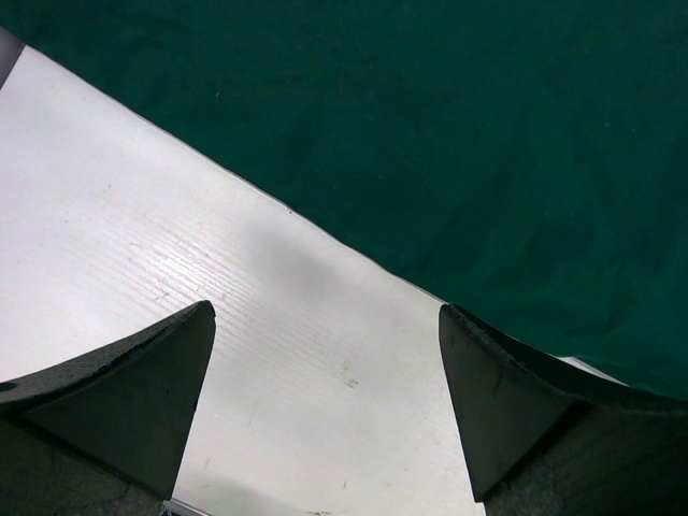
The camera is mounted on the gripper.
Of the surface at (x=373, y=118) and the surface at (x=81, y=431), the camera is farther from the surface at (x=373, y=118).
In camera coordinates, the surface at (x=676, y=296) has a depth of 0.26m.
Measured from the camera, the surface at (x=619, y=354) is 0.27m away.
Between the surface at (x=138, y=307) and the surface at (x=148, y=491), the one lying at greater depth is the surface at (x=138, y=307).
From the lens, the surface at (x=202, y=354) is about 0.14m away.
